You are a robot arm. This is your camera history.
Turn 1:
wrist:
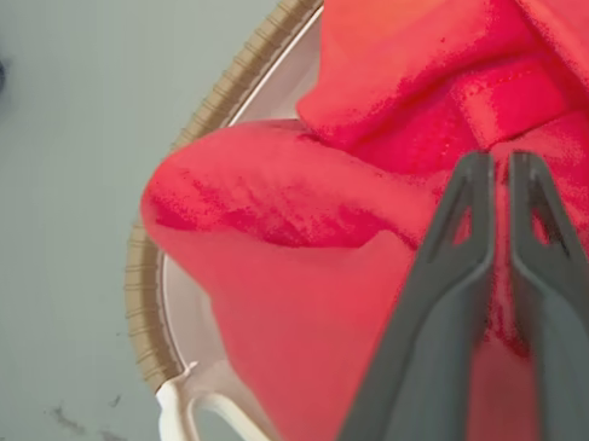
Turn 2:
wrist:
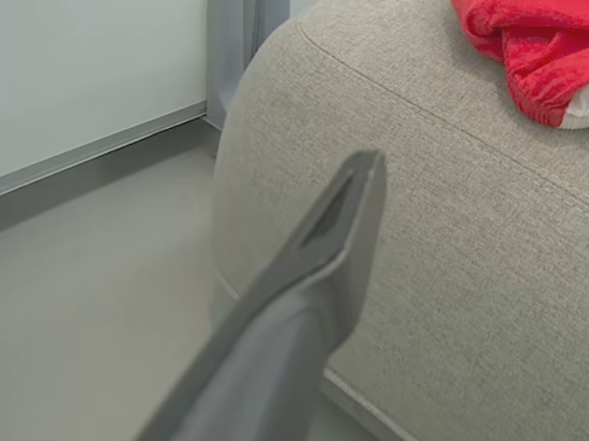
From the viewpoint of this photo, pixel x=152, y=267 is 65 cm away.
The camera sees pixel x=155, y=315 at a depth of 61 cm.
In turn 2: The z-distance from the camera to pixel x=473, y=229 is 30 cm.
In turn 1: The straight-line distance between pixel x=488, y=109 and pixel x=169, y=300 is 15 cm.
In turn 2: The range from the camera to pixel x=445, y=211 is 31 cm.
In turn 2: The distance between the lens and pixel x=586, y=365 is 28 cm.
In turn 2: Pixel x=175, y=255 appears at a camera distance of 66 cm.
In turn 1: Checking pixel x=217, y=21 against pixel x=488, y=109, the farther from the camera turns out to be pixel x=217, y=21.
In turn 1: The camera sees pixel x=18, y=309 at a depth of 46 cm.
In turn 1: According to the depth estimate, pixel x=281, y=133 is 15 cm from the camera.
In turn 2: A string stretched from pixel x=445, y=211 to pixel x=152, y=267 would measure 40 cm.
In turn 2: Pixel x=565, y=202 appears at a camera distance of 28 cm.
